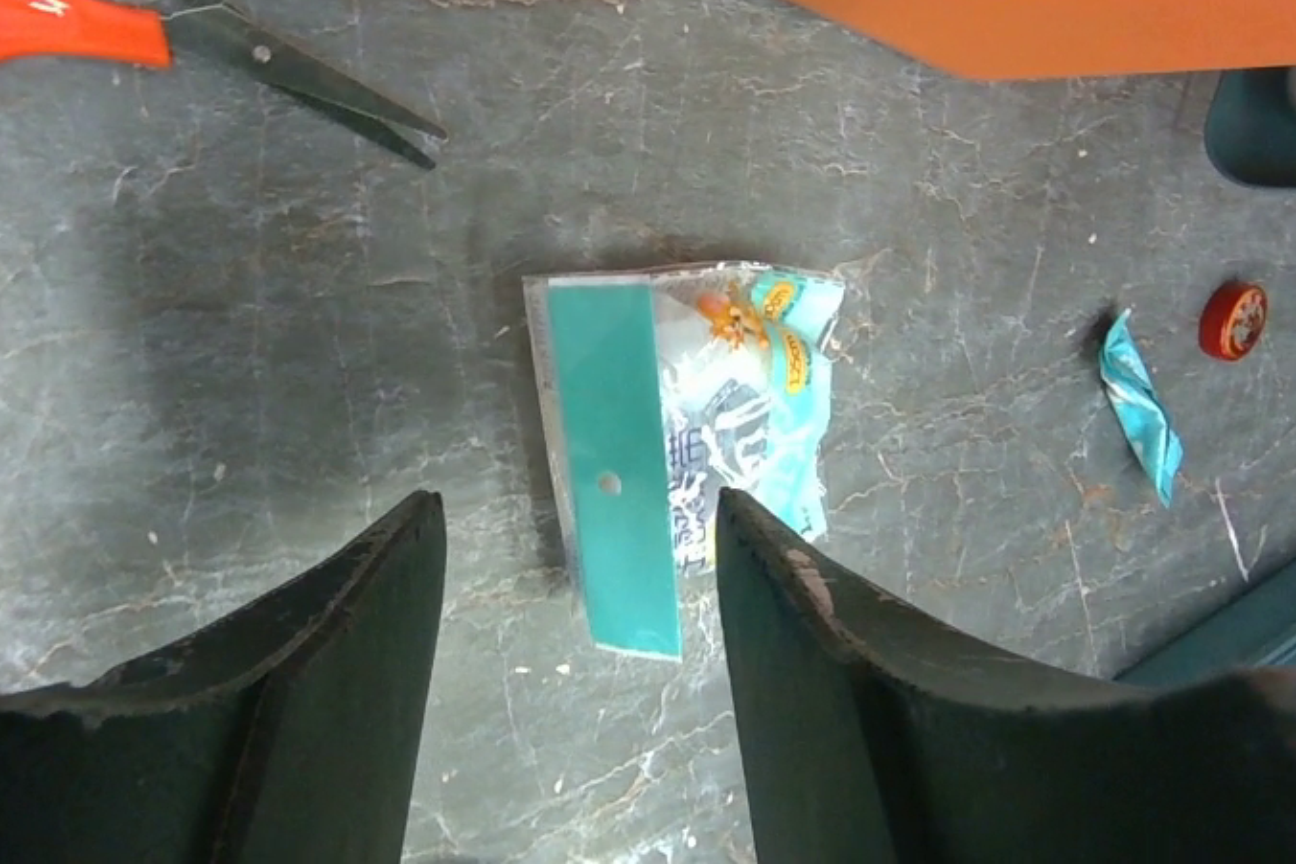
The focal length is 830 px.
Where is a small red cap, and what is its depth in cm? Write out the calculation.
Position in the image: (1237, 307)
Endpoints: (1221, 359), (1245, 284)
Size in pixels = sqrt((1245 - 1221)^2 + (359 - 284)^2) = 79 px
Physical size ≈ 2.5 cm
Distance from the camera = focal length * physical size / size in pixels = 830 * 2.5 / 79 = 26.3 cm
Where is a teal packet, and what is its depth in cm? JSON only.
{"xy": [685, 364], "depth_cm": 15.6}
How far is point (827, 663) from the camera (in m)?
0.080
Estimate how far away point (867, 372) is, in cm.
21.0
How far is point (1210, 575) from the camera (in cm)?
32.6
